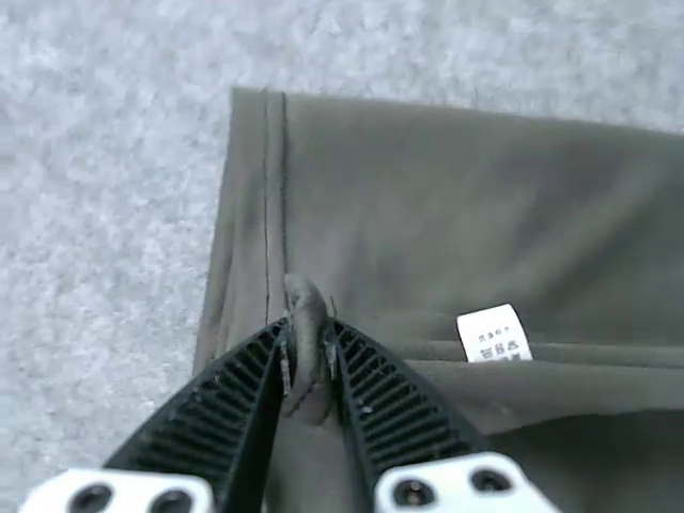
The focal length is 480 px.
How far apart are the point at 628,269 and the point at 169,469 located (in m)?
0.15

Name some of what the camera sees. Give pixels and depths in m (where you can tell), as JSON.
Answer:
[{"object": "olive shirt", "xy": [449, 224], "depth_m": 0.164}, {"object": "white label", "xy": [494, 335]}]

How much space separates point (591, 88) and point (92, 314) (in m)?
0.20

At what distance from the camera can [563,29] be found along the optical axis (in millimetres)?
183

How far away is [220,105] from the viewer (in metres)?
0.18

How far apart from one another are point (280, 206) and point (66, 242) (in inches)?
3.08

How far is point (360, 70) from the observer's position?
17.9cm

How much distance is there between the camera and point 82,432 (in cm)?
17.0

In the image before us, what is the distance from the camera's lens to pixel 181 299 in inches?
6.81

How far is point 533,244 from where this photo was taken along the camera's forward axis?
0.16m

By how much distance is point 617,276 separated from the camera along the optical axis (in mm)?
163

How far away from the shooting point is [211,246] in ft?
0.57

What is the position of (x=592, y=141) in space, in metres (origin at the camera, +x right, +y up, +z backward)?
(0.090, 0.037, -0.167)

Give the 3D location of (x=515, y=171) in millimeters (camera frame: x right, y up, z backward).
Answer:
(64, 27, -166)
